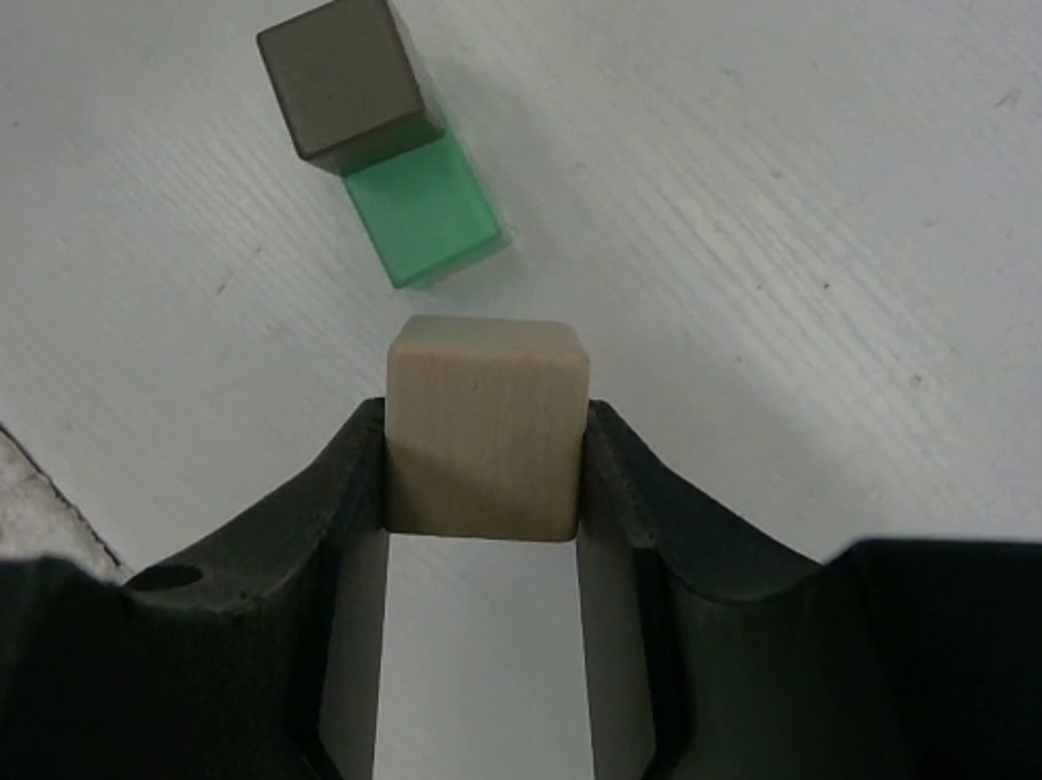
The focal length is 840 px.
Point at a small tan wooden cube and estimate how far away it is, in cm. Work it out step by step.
Pixel: (488, 394)
Edges: (387, 423), (582, 433)
Size in pixels = sqrt((582 - 387)**2 + (433 - 423)**2) = 195 px
Physical size ~ 2.9 cm
Distance from the camera = focal length * physical size / size in pixels = 840 * 2.9 / 195 = 12.5 cm
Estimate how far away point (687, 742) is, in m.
0.07
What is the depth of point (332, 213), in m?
0.23
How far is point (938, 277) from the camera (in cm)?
21.6
